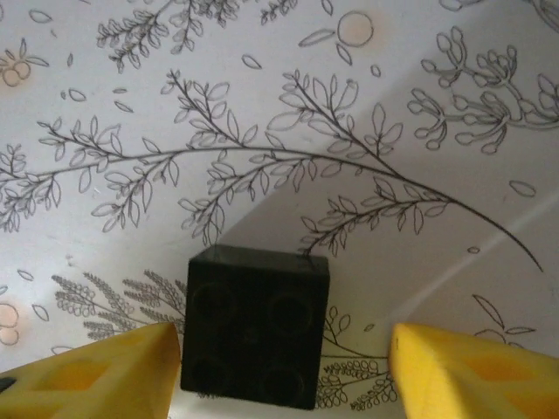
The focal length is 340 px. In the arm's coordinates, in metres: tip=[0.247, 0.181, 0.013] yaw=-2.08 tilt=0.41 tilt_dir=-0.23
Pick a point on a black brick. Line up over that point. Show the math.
Black brick: pixel (255, 326)
Spot straight below the gripper: (286, 339)
Gap right in the picture ~ -0.005 m
Gap up in the picture ~ 0.010 m
Picture right, in the arm's axes = (cos(yaw), sin(yaw)) = (cos(-2.08), sin(-2.08)) = (-0.487, -0.873)
Picture up, in the arm's axes = (-sin(yaw), cos(yaw)) = (0.873, -0.487)
Move = gap right * picture right + gap up * picture up = -0.005 * (-0.487, -0.873) + 0.010 * (0.873, -0.487) = (0.011, -0.001) m
Target = tip + move = (0.247, 0.181) + (0.011, -0.001) = (0.258, 0.180) m
Distance to move = sqrt(0.011**2 + (-0.001)**2) = 0.011 m
Lined up before moving (within 0.02 m)? 0.011 < 0.02, so yes
